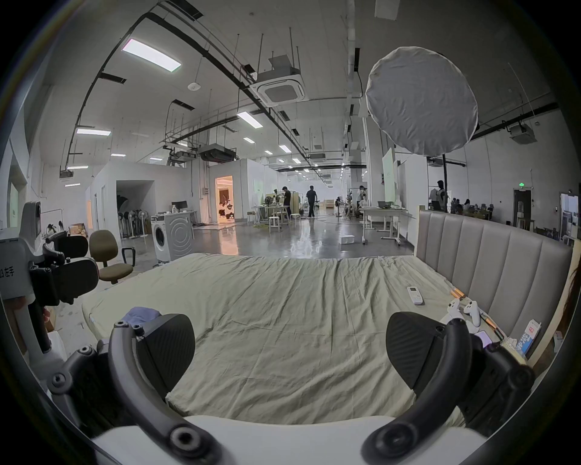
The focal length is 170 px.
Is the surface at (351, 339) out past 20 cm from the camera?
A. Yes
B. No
A. Yes
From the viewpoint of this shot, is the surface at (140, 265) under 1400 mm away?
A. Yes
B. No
B. No
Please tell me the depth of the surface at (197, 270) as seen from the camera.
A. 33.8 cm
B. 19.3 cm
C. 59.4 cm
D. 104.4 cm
D. 104.4 cm
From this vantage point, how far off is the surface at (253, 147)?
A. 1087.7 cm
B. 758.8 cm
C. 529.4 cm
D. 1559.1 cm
B. 758.8 cm
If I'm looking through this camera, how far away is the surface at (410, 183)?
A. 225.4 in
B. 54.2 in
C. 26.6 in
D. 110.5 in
D. 110.5 in
